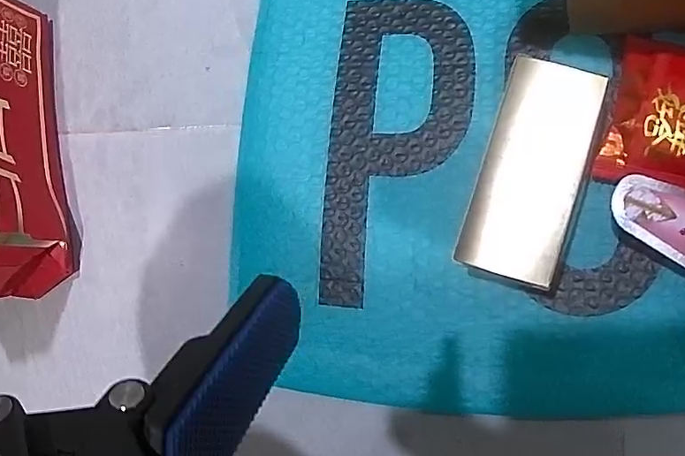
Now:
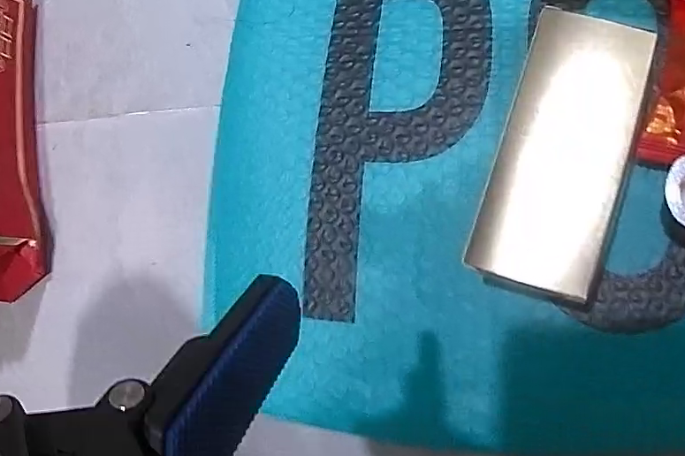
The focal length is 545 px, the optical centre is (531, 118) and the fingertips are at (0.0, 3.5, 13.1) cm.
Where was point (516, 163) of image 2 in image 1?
[494, 180]
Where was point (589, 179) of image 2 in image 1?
[551, 194]
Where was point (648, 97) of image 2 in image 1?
[601, 127]
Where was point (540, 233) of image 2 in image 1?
[513, 237]
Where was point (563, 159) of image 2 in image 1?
[531, 179]
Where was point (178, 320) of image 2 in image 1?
[200, 316]
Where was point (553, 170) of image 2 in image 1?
[523, 188]
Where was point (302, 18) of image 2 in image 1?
[312, 50]
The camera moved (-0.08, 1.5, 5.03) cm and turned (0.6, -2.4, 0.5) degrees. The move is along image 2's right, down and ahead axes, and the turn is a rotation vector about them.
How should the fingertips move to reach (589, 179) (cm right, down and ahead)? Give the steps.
Same point in image 1: (551, 194)
Lens distortion: small
With the camera's turn undone = (551, 194) rotated by (-0.6, 2.4, -0.5) degrees = (575, 200)
Disparity in y = 200 − 179 = 21 px
Pixels from centre = 200 − 118 = 82 px
Depth = (focal length × move down − pixels from centre × move ahead) ÷ disparity = (545 × 1.5 − 82 × 5.03) ÷ 21 = (817.5 − 412.46) ÷ 21 = 405.04 ÷ 21 = 19.3 cm
Right of the camera = (x − centre x) × depth ÷ focal length = (589 − 531) × 19.3 ÷ 545 = 2.1 cm
Down from the camera = (y − centre y) × depth ÷ focal length = (179 − 118) × 19.3 ÷ 545 = 2.2 cm
Offset = (right, down, depth) − fingertips = (2.1, 2.2, 19.3) − (0.0, 3.5, 13.1) = (2.1, -1.3, 6.2) cm
Is that point where the fingertips would close? no
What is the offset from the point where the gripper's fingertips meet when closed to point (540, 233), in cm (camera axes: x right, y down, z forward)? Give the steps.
Same point in image 1: (513, 237)
Lens distortion: small
With the camera's turn undone = (513, 237) rotated by (-0.6, 2.4, -0.5) degrees = (537, 243)
Disparity in y = 243 − 233 = 10 px
Pixels from centre = 243 − 118 = 125 px
Depth = (focal length × move down − pixels from centre × move ahead) ÷ disparity = (545 × 1.5 − 125 × 5.03) ÷ 10 = (817.5 − 628.75) ÷ 10 = 188.75 ÷ 10 = 18.9 cm
Right of the camera = (x − centre x) × depth ÷ focal length = (540 − 531) × 18.9 ÷ 545 = 0.3 cm
Down from the camera = (y − centre y) × depth ÷ focal length = (233 − 118) × 18.9 ÷ 545 = 4.0 cm
Offset = (right, down, depth) − fingertips = (0.3, 4.0, 18.9) − (0.0, 3.5, 13.1) = (0.3, 0.5, 5.8) cm
Is that point where the fingertips would close? no
